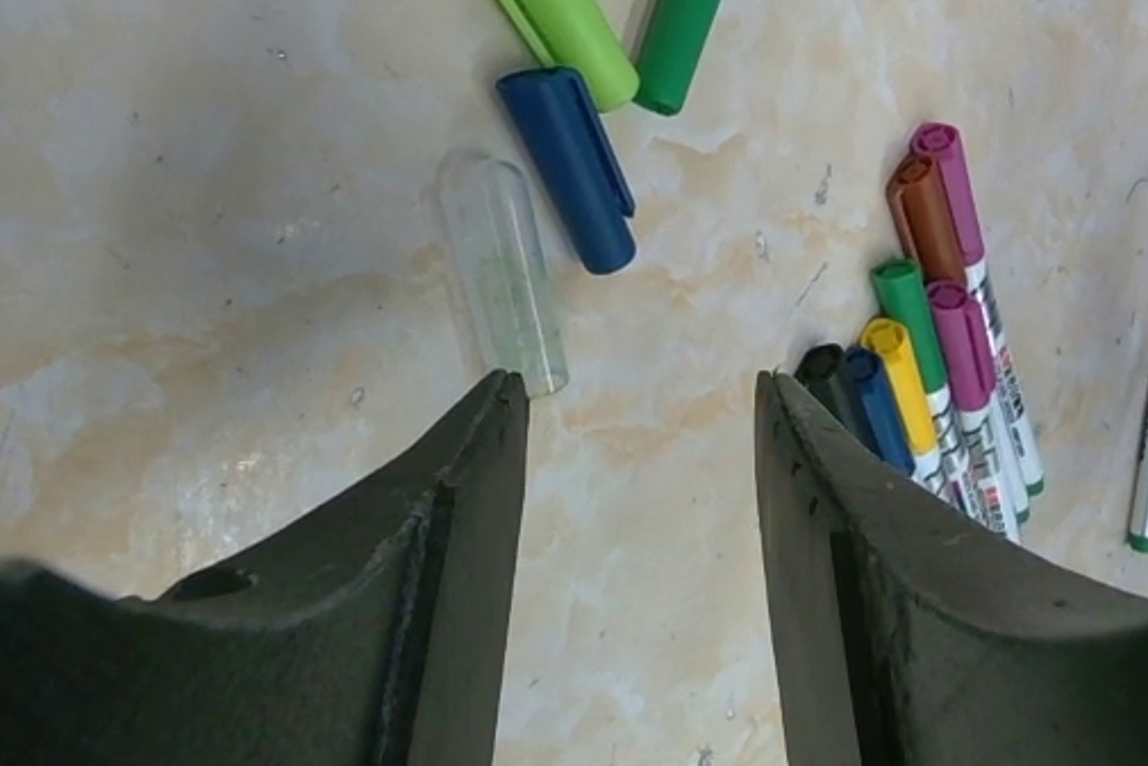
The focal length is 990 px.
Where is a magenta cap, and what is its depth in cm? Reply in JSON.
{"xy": [933, 144], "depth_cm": 25.9}
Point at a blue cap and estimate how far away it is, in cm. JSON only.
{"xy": [546, 94], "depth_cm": 17.0}
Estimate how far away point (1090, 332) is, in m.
0.356
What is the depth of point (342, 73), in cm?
15.6
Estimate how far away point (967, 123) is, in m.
0.280
